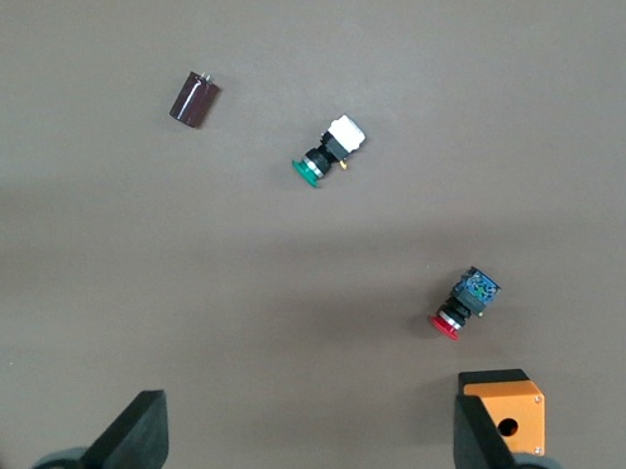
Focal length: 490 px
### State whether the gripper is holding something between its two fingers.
No, there is nothing held between the gripper's fingers.

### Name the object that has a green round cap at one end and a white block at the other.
a push button switch

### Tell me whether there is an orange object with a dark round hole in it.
Yes, there is an orange object with a dark round hole at the lower right.

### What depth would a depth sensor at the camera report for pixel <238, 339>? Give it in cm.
around 57.2 cm

